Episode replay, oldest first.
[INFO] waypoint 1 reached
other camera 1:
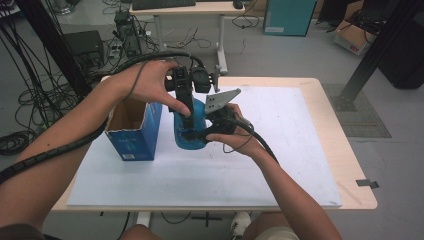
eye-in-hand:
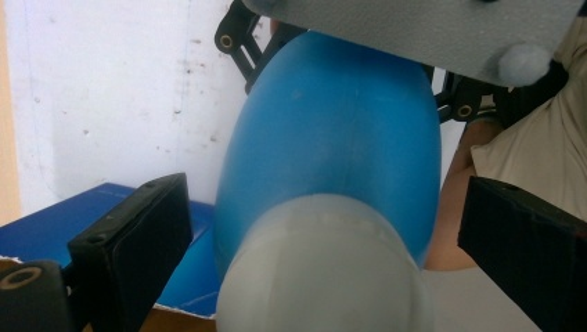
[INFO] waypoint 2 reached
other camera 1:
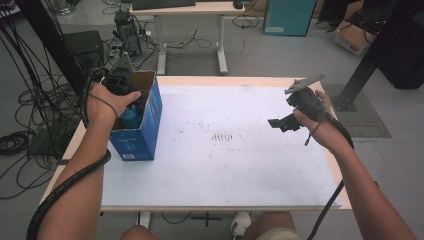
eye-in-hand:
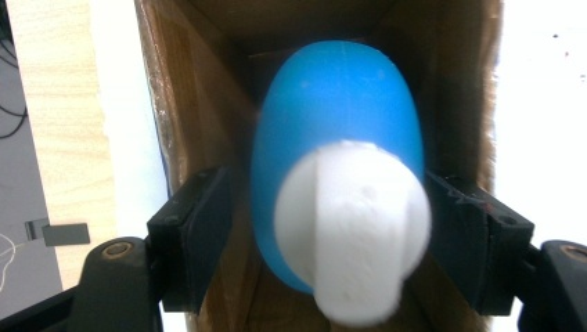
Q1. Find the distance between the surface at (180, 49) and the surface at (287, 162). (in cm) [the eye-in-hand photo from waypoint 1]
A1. 29.9 cm

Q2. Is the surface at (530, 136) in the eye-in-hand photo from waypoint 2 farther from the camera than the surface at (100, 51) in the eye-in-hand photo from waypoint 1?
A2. no

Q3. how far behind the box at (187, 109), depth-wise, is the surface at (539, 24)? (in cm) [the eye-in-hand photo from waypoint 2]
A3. 13.2 cm

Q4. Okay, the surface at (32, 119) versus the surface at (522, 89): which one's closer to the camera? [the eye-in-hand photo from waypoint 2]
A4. the surface at (522, 89)

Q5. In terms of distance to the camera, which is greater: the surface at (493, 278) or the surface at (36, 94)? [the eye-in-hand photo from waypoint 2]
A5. the surface at (36, 94)

